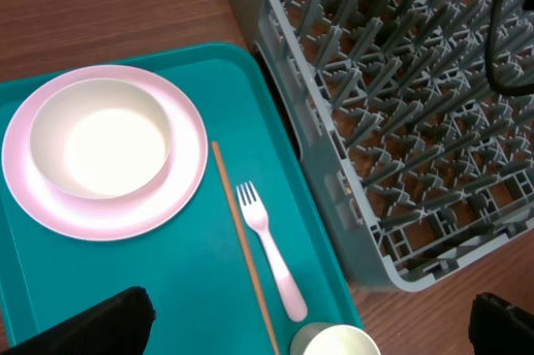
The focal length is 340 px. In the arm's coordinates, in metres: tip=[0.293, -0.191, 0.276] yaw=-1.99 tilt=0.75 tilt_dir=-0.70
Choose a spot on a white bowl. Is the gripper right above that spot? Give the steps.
White bowl: pixel (100, 130)
Going straight down, the gripper lands at: (243, 281)
Offset right in the image ≈ -0.159 m
Offset up in the image ≈ 0.153 m
Image right, in the arm's axes = (cos(yaw), sin(yaw)) = (cos(-1.99), sin(-1.99)) = (-0.407, -0.913)
Image up, in the arm's axes = (-sin(yaw), cos(yaw)) = (0.913, -0.407)
Move = offset right × image right + offset up × image up = -0.159 × (-0.407, -0.913) + 0.153 × (0.913, -0.407) = (0.204, 0.083) m
Target = tip + move = (0.293, -0.191) + (0.204, 0.083) = (0.497, -0.108) m
Distance to move = √(0.204² + 0.083²) = 0.220 m
Lined up (within 0.02 m)? 0.220 ≥ 0.02, so no
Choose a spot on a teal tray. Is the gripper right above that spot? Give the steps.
Teal tray: pixel (59, 272)
Going straight down, the gripper lands at: (243, 281)
Offset right in the image ≈ -0.175 m
Offset up in the image ≈ 0.006 m
Image right, in the arm's axes = (cos(yaw), sin(yaw)) = (cos(-1.99), sin(-1.99)) = (-0.407, -0.913)
Image up, in the arm's axes = (-sin(yaw), cos(yaw)) = (0.913, -0.407)
Move = offset right × image right + offset up × image up = -0.175 × (-0.407, -0.913) + 0.006 × (0.913, -0.407) = (0.077, 0.157) m
Target = tip + move = (0.293, -0.191) + (0.077, 0.157) = (0.370, -0.034) m
Distance to move = √(0.077² + 0.157²) = 0.175 m
Lined up (within 0.02 m)? 0.175 ≥ 0.02, so no
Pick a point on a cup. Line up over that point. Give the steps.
Cup: pixel (333, 347)
Going straight down, the gripper lands at: (243, 281)
Offset right in the image ≈ 0.073 m
Offset up in the image ≈ -0.051 m
Image right, in the arm's axes = (cos(yaw), sin(yaw)) = (cos(-1.99), sin(-1.99)) = (-0.407, -0.913)
Image up, in the arm's axes = (-sin(yaw), cos(yaw)) = (0.913, -0.407)
Move = offset right × image right + offset up × image up = 0.073 × (-0.407, -0.913) + (-0.051) × (0.913, -0.407) = (-0.076, -0.046) m
Target = tip + move = (0.293, -0.191) + (-0.076, -0.046) = (0.217, -0.237) m
Distance to move = √((-0.076)² + (-0.046)²) = 0.089 m
Already lined up (within 0.02 m)? 0.089 ≥ 0.02, so no
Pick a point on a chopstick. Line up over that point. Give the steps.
Chopstick: pixel (215, 144)
Going straight down, the gripper lands at: (243, 281)
Offset right in the image ≈ -0.041 m
Offset up in the image ≈ 0.149 m
Image right, in the arm's axes = (cos(yaw), sin(yaw)) = (cos(-1.99), sin(-1.99)) = (-0.407, -0.913)
Image up, in the arm's axes = (-sin(yaw), cos(yaw)) = (0.913, -0.407)
Move = offset right × image right + offset up × image up = -0.041 × (-0.407, -0.913) + 0.149 × (0.913, -0.407) = (0.153, -0.023) m
Target = tip + move = (0.293, -0.191) + (0.153, -0.023) = (0.446, -0.214) m
Distance to move = √(0.153² + (-0.023)²) = 0.155 m
Already lined up (within 0.02 m)? 0.155 ≥ 0.02, so no
